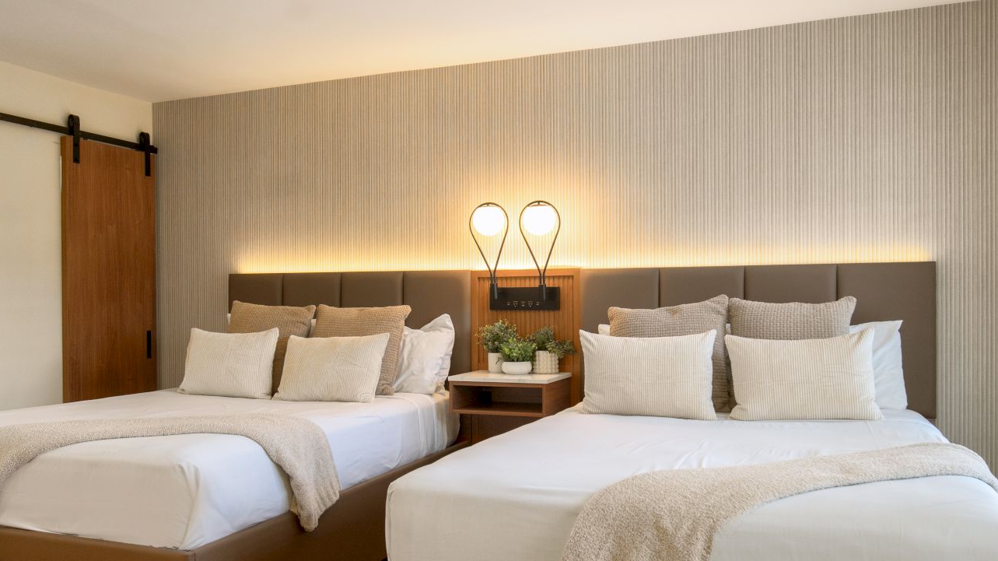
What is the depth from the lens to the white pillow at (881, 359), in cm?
359.6
